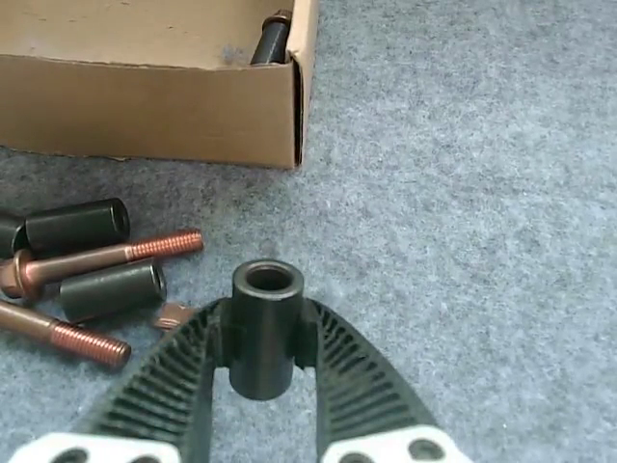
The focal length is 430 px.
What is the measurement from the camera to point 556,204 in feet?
0.652

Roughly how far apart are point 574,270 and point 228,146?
155mm

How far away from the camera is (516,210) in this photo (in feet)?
0.648

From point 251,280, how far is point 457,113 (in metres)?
0.153

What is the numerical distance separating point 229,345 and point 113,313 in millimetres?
83

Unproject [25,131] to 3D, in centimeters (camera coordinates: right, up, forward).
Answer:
(-12.1, 4.1, 18.1)

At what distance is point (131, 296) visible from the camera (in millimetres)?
163

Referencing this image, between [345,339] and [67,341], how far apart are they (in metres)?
0.112

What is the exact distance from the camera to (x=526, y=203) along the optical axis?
19.9 centimetres

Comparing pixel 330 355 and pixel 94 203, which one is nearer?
pixel 330 355

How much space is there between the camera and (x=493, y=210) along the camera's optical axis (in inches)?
7.77

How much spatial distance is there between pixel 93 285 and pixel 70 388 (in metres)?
0.040

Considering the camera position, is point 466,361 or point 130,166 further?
point 130,166

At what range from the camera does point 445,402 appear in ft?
0.534

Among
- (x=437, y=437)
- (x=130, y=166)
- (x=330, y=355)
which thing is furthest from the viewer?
(x=130, y=166)

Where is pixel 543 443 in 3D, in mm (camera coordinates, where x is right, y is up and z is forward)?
(82, -77, 158)

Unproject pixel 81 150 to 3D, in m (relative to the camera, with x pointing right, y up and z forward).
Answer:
(-0.103, 0.035, 0.191)

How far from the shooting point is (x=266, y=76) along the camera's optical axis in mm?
146

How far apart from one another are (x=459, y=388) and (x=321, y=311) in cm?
7.9

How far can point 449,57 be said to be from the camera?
0.236 meters

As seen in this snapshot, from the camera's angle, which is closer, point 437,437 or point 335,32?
point 437,437

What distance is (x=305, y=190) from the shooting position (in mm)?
201

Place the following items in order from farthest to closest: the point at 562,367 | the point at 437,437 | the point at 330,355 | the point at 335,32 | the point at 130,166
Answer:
the point at 335,32, the point at 130,166, the point at 562,367, the point at 330,355, the point at 437,437
